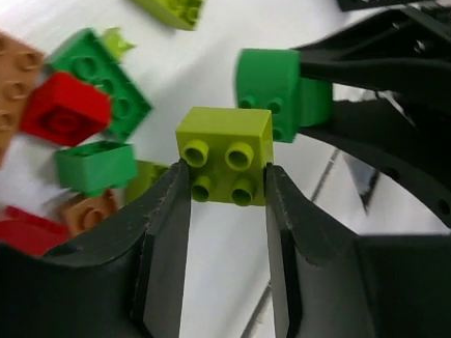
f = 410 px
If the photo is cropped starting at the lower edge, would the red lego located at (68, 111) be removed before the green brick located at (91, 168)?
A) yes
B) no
B
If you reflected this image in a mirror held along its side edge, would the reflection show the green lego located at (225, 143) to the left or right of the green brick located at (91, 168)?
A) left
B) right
A
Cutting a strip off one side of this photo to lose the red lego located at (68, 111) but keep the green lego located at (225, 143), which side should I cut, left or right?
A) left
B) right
A
